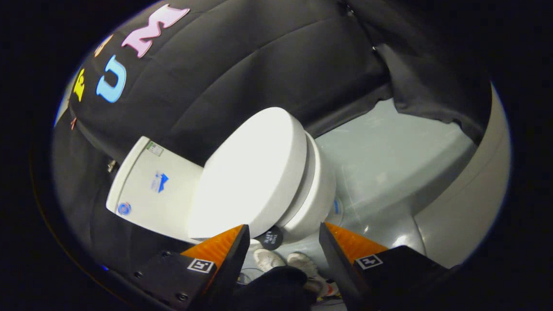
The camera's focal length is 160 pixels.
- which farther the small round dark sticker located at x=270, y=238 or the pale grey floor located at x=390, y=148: pale grey floor
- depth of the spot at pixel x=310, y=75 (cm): 55.5
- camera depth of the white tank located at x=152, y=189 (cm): 38.7
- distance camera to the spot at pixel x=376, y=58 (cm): 44.9
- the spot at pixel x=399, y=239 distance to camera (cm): 30.5
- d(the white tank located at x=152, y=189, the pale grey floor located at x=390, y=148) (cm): 84.7
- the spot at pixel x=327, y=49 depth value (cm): 45.8
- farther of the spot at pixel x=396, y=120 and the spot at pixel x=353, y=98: spot at pixel x=353, y=98
